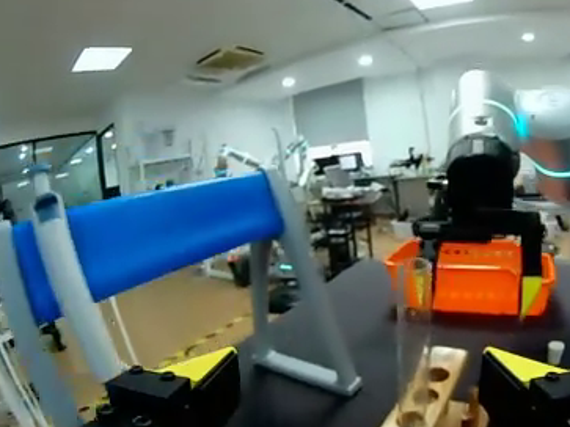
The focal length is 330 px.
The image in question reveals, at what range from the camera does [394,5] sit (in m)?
2.797

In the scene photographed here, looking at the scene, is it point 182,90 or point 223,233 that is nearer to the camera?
point 223,233

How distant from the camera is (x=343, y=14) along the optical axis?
9.971 feet

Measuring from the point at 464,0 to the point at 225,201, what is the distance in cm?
344.2

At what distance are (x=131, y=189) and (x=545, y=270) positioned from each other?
16.063ft

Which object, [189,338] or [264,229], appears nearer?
[264,229]

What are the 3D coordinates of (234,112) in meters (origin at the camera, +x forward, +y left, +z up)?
(5.673, 0.933, 1.768)

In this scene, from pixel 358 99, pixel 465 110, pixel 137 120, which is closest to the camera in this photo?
pixel 465 110

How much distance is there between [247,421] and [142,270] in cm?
22.6

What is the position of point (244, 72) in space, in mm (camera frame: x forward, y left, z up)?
(4692, 686, 2090)

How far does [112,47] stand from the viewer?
111.64 inches

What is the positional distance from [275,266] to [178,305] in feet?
3.250

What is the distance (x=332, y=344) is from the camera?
355 mm

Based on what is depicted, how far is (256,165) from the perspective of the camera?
2979mm

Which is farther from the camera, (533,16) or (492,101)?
(533,16)

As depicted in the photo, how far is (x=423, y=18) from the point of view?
10.016ft

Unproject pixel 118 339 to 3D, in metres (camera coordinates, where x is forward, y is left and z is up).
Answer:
(2.311, 1.386, -0.960)

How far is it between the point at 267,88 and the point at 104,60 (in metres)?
3.120

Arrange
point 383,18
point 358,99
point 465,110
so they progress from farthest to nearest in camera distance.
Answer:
point 358,99 > point 383,18 > point 465,110

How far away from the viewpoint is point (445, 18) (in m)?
2.999

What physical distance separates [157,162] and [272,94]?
2.700m

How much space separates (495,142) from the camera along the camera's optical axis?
264 millimetres

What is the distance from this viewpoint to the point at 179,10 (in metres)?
2.515
